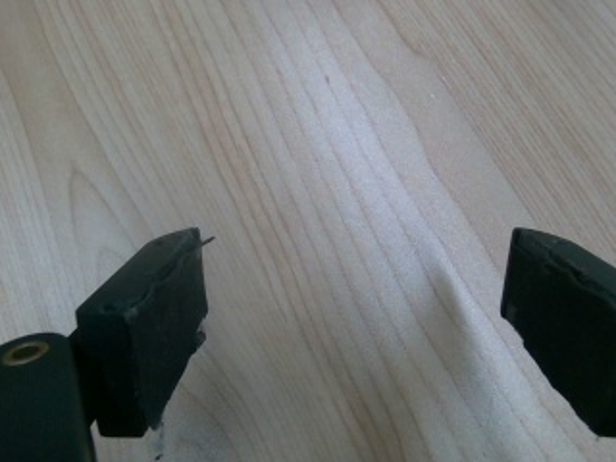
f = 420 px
Find the distance between the point at <158, 310> and the point at <318, 101>.
(A) 3.9 inches
(B) 6.6 inches
A
Taking depth into account, what's the distance between the point at <41, 305> and the point at <4, 49>?
(A) 7.5 inches
(B) 3.9 inches
B
i need the depth for the point at <414, 118>
(A) 5.7 inches
(B) 3.7 inches
(C) 8.6 inches
A
